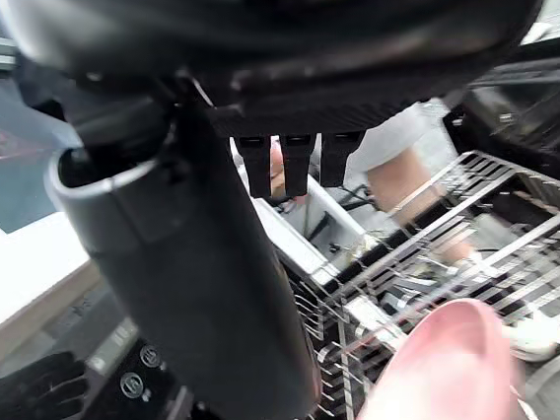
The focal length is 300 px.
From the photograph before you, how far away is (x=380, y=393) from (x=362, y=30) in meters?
0.307

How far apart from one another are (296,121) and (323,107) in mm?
10

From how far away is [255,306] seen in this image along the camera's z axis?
64mm

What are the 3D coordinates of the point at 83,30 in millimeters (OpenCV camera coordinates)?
(-27, -25, 41)

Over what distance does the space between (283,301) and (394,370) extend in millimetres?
255

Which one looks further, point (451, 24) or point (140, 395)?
point (140, 395)

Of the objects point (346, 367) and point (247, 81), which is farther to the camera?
point (346, 367)

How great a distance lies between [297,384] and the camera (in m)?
0.077

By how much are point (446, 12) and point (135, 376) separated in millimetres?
264

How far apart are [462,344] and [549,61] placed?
20.3 cm

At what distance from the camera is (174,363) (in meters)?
0.066

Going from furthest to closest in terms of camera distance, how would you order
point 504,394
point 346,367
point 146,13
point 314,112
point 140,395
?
1. point 346,367
2. point 140,395
3. point 504,394
4. point 314,112
5. point 146,13

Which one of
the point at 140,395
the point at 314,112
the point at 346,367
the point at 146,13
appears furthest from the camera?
the point at 346,367

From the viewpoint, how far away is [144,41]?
42 millimetres

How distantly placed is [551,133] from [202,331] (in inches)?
11.92

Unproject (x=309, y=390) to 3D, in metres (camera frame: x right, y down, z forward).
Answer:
(0.008, 0.050, 0.081)

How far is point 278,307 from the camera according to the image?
2.74 inches

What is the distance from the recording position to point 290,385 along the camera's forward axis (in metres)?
0.076

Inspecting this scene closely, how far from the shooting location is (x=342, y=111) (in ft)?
0.217

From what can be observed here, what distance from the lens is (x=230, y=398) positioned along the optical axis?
0.073 meters

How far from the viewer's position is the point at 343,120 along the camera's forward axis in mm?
71

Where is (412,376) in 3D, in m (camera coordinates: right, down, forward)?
(0.114, 0.143, 0.253)

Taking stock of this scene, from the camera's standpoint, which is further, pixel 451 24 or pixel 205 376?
pixel 205 376
